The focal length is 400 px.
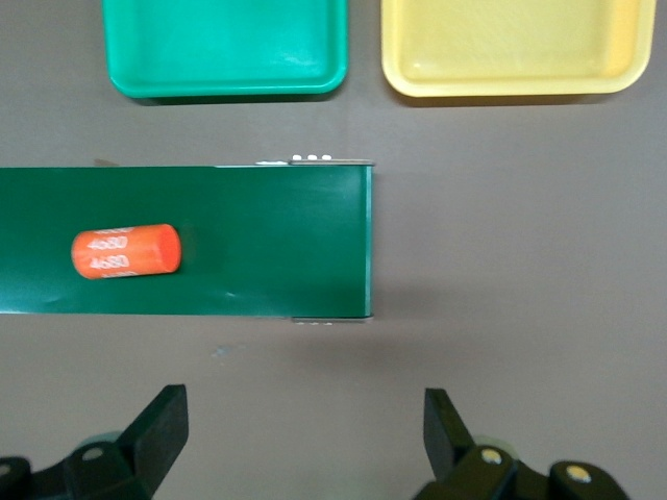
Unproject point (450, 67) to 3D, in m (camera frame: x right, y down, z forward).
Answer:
(0.123, -0.199, 0.431)

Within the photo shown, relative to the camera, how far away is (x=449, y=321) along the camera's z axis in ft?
1.55

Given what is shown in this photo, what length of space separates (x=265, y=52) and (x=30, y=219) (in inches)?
11.67

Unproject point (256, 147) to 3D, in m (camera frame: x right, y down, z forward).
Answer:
(-0.089, -0.117, 0.452)

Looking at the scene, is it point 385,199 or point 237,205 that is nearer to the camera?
point 237,205

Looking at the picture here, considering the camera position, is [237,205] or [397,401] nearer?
[237,205]

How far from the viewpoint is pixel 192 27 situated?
43.6cm

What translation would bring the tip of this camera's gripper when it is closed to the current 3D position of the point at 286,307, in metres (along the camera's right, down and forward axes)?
(-0.039, -0.004, 0.240)

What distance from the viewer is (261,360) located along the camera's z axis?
489 millimetres

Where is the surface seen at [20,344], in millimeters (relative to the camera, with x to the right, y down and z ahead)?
(-394, 116, 498)

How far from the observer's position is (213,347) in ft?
1.60

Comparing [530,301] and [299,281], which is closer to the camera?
[299,281]

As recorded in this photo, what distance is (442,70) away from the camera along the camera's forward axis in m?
0.43

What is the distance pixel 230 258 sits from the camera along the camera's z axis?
0.40 m

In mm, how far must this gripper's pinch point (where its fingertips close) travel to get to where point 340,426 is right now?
370

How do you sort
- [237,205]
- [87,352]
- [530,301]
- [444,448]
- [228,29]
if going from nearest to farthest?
[444,448] < [237,205] < [228,29] < [530,301] < [87,352]

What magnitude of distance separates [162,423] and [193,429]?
43.4 centimetres

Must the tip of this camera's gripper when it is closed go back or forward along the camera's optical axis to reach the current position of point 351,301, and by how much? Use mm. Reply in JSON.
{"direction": "forward", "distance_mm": 239}

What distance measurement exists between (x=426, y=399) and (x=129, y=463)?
96 millimetres

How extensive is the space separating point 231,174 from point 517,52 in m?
0.33

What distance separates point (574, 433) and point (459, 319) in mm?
206

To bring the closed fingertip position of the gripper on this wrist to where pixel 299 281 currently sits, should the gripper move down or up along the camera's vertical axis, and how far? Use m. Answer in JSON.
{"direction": "up", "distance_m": 0.030}

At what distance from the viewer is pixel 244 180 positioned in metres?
0.39

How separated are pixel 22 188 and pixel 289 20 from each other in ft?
1.06

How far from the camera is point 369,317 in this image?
40.5 cm

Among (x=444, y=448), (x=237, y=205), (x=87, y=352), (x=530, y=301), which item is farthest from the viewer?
(x=87, y=352)

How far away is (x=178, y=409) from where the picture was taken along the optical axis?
0.467ft
